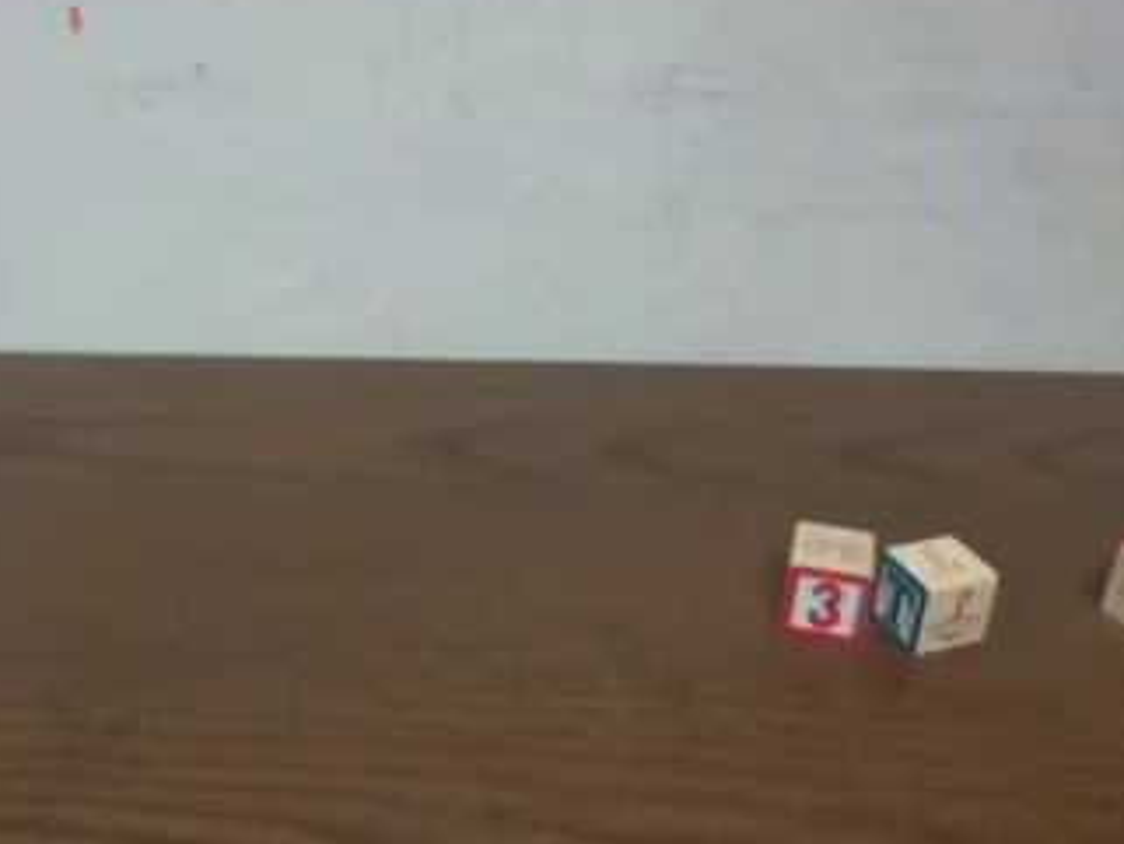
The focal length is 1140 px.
Query: Give me the width of the whitish block seen at x=933, y=579, please. No need to be exact.
Result: 39 millimeters.
